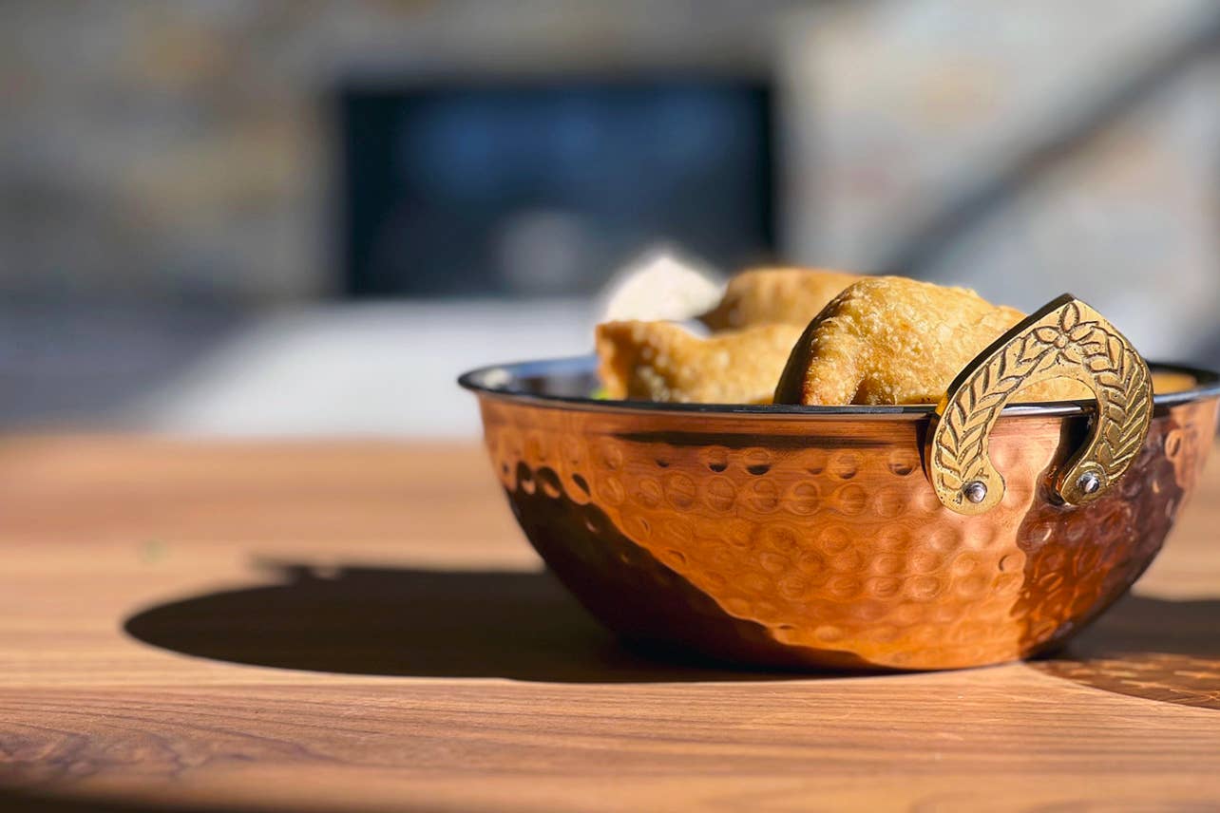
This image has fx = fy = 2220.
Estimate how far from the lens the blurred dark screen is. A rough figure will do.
457 cm
